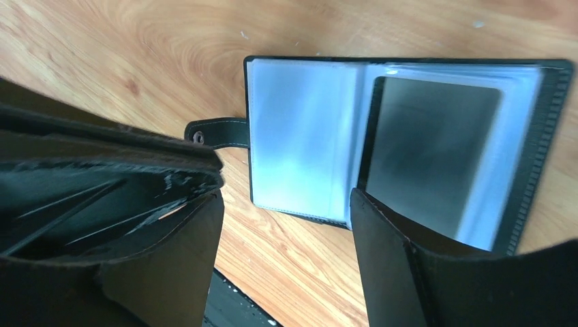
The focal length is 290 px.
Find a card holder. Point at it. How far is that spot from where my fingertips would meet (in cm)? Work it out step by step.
Where the fingertips would meet: at (274, 197), depth ≈ 14.9 cm
Card holder: at (379, 125), depth ≈ 14.8 cm
Forward = object depth - fingertip depth = 14.8 - 14.9 = -0.1 cm
Right of the fingertips ≈ 5.4 cm
Down from the fingertips ≈ -3.6 cm
Total distance = √(forward² + right² + down²) = √((-0.1)² + 5.4² + (-3.6)²) = 6.5 cm
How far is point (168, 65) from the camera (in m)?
0.22
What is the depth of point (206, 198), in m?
0.13
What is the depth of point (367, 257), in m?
0.11
